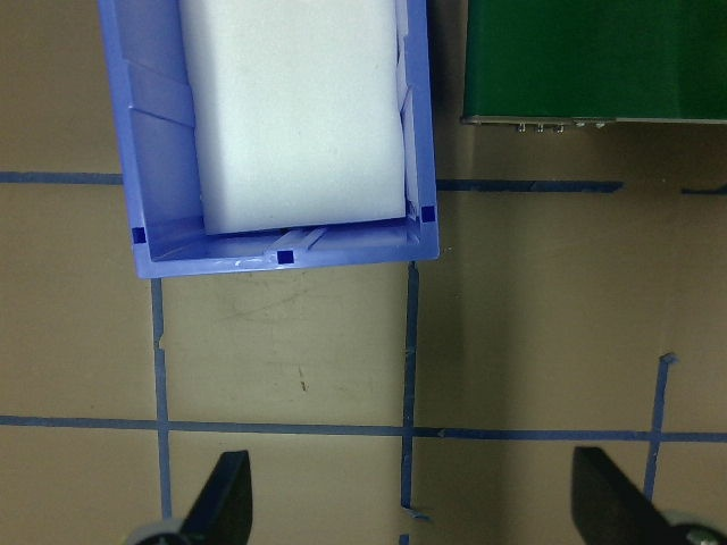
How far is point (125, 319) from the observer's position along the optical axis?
50.5 centimetres

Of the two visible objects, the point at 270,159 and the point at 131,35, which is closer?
the point at 131,35

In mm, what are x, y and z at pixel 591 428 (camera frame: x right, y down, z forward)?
(216, 151, 508)

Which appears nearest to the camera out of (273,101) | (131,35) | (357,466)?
(131,35)

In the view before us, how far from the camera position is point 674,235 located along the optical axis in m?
0.471

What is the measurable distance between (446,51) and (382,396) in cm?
32.0

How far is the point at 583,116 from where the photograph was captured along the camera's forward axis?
386mm

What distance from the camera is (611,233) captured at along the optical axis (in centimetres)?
47.2

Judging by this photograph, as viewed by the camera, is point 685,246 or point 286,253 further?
point 685,246

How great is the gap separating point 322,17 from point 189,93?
4.81 inches

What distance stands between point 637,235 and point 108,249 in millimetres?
486

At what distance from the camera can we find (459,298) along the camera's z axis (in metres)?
0.489

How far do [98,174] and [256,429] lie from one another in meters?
0.284

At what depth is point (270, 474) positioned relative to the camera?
1.739 ft

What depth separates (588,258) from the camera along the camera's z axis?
18.79 inches

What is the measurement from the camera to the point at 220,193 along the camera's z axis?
44.0cm

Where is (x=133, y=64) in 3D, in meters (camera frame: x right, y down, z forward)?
(-0.152, -0.136, 0.341)

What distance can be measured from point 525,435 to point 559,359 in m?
0.083

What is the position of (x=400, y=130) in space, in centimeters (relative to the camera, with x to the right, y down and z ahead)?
(2.6, -11.6, 42.7)

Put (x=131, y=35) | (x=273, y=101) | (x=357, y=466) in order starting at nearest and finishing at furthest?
(x=131, y=35) < (x=273, y=101) < (x=357, y=466)

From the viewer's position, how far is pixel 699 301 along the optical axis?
48.1cm

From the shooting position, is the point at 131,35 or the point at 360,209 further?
the point at 360,209

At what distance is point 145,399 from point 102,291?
0.374ft
